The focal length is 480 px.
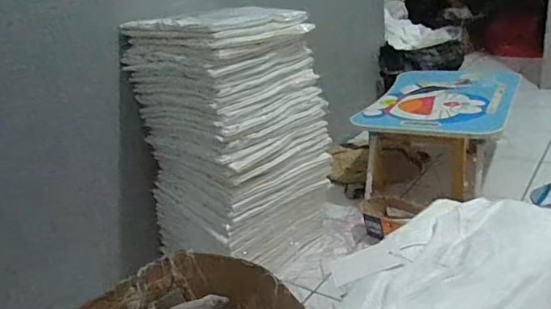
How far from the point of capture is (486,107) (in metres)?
1.370

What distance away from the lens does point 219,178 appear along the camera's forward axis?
101.8 cm

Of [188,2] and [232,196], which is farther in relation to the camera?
[188,2]

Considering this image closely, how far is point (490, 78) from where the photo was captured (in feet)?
5.255

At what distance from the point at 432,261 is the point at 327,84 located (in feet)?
5.315

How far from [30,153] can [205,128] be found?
42.4 cm

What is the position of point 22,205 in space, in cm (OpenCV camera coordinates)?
(-53.4, 10.8, 101.1)

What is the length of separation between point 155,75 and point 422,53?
1473 mm

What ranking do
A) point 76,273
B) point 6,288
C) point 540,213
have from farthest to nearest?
point 76,273, point 6,288, point 540,213

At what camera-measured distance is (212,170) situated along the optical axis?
3.360 ft

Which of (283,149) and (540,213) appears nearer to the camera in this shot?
(540,213)

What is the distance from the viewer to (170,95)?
41.13 inches

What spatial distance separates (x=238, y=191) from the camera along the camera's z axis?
3.343 feet

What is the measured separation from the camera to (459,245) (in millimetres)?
514

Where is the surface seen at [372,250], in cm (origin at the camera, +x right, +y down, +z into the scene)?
(11.1, 11.1, 56.1)

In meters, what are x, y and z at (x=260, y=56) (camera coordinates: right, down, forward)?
(-0.034, -0.209, 1.036)

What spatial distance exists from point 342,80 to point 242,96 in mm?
1174

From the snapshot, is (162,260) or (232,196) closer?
(162,260)

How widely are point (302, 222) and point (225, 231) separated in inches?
10.48

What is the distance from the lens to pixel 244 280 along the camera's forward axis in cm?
70.4

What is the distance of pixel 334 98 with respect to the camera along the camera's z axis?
6.879 feet

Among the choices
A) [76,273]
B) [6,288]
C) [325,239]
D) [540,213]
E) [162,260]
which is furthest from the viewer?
[325,239]

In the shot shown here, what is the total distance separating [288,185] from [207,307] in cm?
46.1
